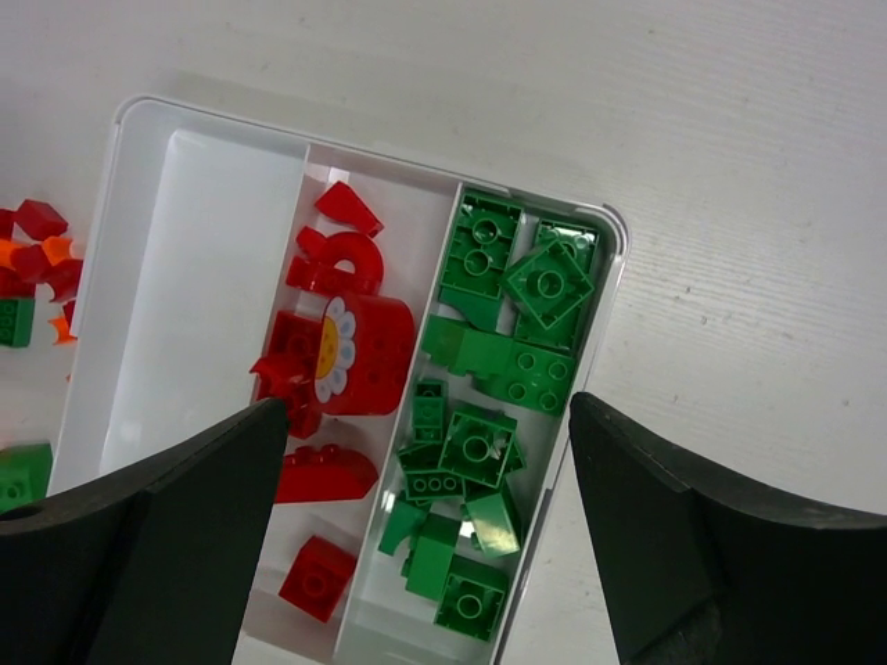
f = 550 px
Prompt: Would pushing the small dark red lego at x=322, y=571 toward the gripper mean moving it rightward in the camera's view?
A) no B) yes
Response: B) yes

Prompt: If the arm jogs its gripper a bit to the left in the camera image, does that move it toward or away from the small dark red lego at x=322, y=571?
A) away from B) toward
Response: B) toward

